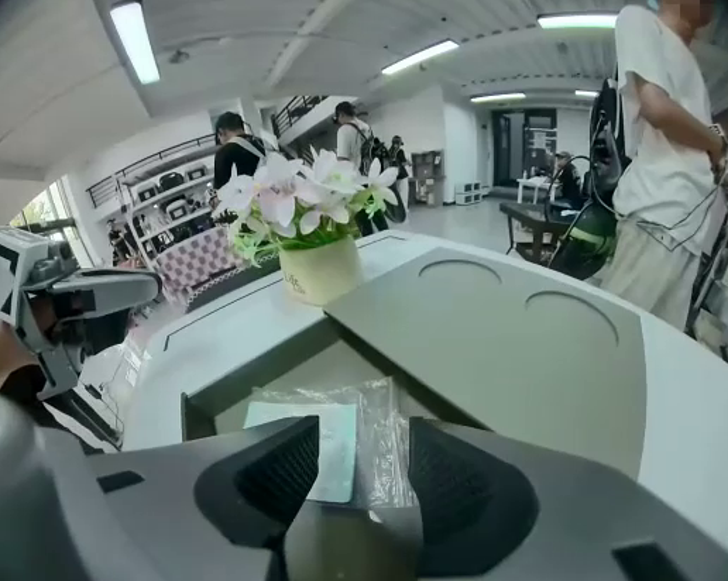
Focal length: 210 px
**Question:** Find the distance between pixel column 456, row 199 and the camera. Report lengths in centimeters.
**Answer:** 475.1 cm

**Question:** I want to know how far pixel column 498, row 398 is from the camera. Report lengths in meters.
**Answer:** 0.092 m

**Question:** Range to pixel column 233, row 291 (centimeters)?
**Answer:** 38.4 cm

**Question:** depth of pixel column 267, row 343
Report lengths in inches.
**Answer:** 9.2 in

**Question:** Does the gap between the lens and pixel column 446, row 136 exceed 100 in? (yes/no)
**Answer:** yes

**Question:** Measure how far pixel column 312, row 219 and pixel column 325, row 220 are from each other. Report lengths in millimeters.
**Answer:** 27 mm

